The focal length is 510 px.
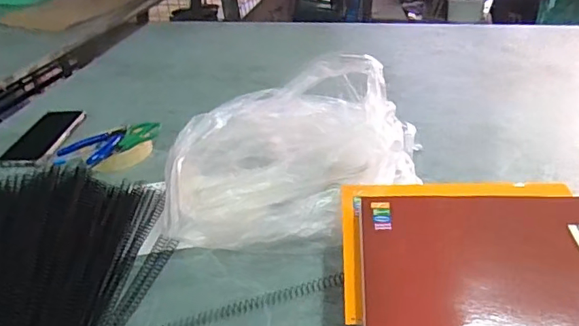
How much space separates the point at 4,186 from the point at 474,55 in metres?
0.91

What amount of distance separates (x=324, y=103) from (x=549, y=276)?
0.39 metres

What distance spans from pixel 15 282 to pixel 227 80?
2.267ft

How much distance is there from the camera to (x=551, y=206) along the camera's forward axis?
0.52 m

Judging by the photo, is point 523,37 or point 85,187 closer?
point 85,187

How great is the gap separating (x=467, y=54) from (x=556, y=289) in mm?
753

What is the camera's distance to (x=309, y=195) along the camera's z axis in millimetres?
600

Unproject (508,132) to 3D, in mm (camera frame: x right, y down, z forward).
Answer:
(348, -48, 817)

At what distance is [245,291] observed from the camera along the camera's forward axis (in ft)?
1.83

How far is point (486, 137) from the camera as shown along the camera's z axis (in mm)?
807

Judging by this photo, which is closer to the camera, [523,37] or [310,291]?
[310,291]

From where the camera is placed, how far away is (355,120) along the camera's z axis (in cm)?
72.8

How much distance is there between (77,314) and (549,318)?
44.3cm

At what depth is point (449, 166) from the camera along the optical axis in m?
0.74

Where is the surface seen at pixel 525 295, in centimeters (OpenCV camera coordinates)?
(19.9, 11.1, 43.4)

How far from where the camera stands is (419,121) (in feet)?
2.83

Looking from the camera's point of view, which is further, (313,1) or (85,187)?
(313,1)

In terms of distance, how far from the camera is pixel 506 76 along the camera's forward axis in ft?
3.24

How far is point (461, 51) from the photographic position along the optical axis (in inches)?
43.64

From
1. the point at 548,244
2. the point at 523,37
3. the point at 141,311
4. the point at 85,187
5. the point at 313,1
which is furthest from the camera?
the point at 313,1

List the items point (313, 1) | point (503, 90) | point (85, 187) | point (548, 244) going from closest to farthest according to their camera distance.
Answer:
point (548, 244), point (85, 187), point (503, 90), point (313, 1)

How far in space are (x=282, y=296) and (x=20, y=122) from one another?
68.8 centimetres

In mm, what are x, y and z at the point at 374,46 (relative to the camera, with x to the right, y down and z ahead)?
(193, -266, 1175)
